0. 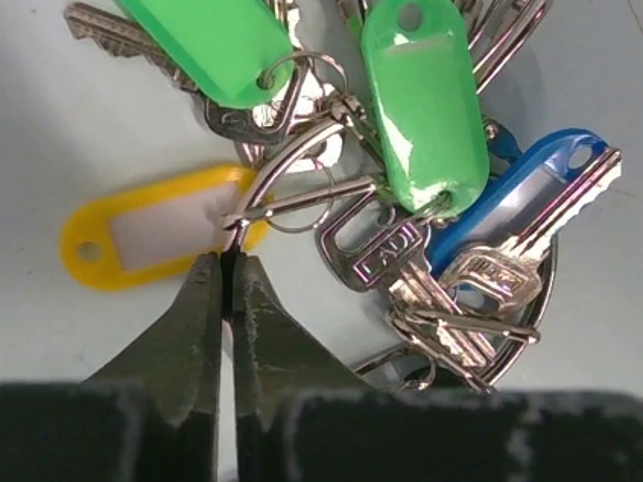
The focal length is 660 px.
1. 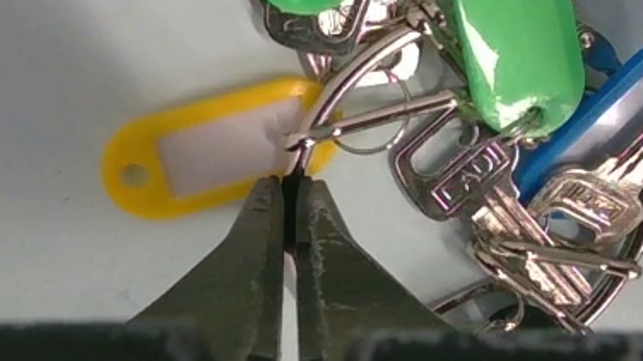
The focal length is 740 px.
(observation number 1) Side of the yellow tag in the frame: left.
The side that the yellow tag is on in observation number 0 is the left.
